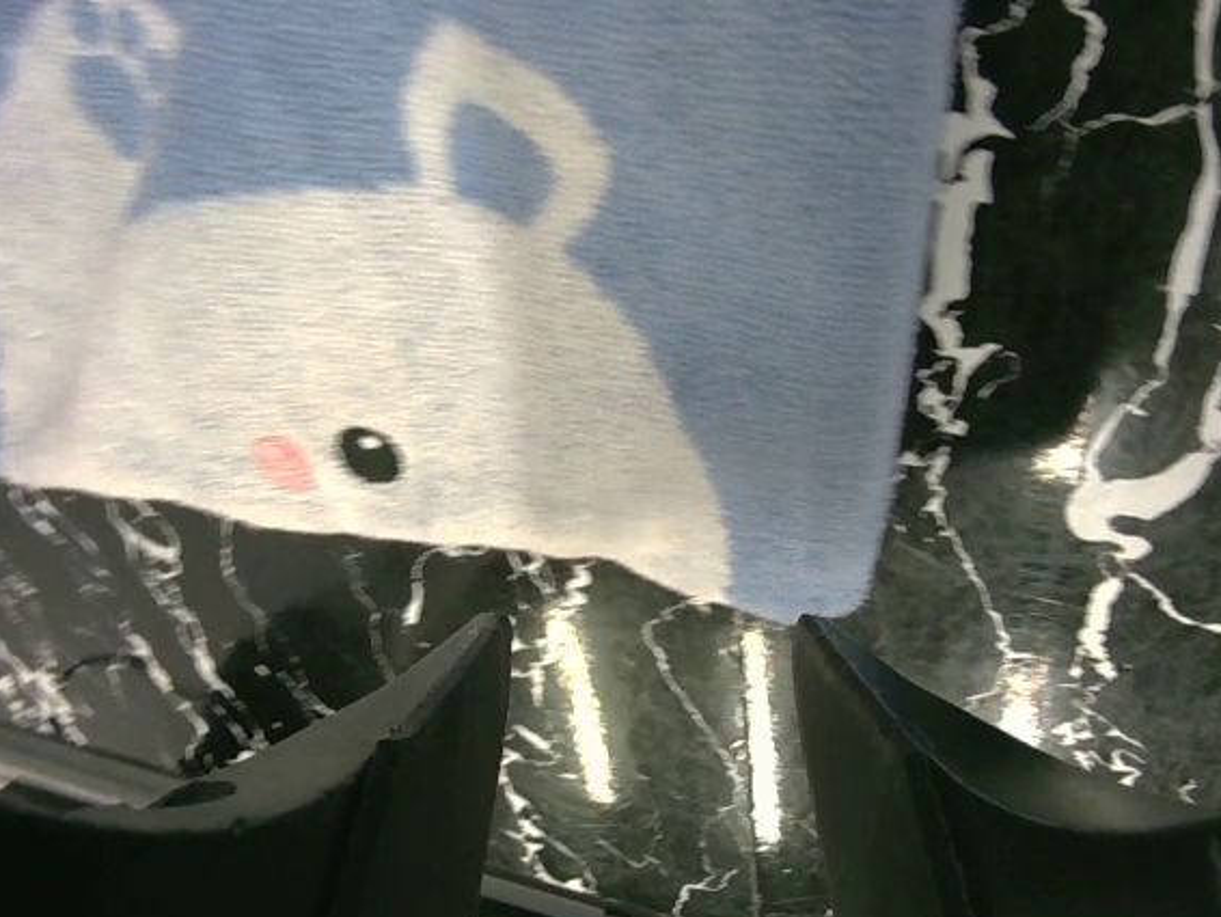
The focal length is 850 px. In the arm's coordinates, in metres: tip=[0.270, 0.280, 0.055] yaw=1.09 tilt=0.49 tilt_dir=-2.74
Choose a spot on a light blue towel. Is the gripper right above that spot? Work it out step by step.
Light blue towel: at (549, 279)
Going straight down, the gripper lands at: (706, 550)
Gap right in the image ≈ -0.028 m
Gap up in the image ≈ 0.053 m
Image right, in the arm's axes = (cos(yaw), sin(yaw)) = (cos(1.09), sin(1.09)) = (0.462, 0.887)
Image up, in the arm's axes = (-sin(yaw), cos(yaw)) = (-0.887, 0.462)
Move = gap right × image right + gap up × image up = -0.028 × (0.462, 0.887) + 0.053 × (-0.887, 0.462) = (-0.060, 0.000) m
Goal = tip + move = (0.270, 0.280) + (-0.060, 0.000) = (0.210, 0.280) m
Length of the move = √((-0.060)² + 0.000²) = 0.060 m
Lined up (within 0.02 m)? 0.060 ≥ 0.02, so no
